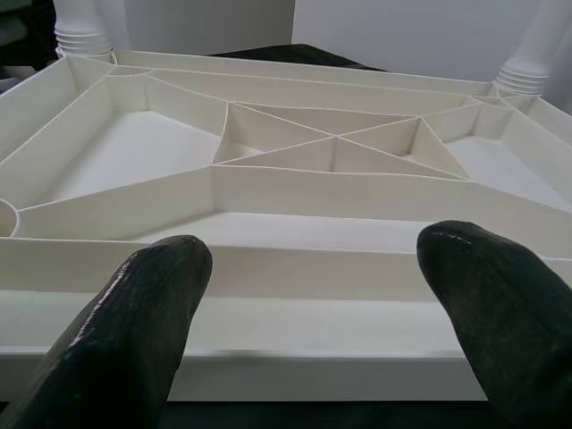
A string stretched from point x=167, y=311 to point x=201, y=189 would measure 0.131 m.
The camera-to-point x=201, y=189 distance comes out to 0.197 m.
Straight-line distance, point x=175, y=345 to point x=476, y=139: 0.368 m.
